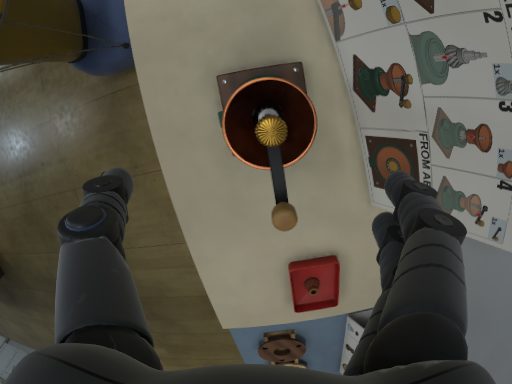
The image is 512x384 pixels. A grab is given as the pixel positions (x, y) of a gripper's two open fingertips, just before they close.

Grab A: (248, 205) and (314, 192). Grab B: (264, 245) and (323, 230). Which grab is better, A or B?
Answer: A

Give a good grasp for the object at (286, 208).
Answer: [[261, 210], [304, 203]]

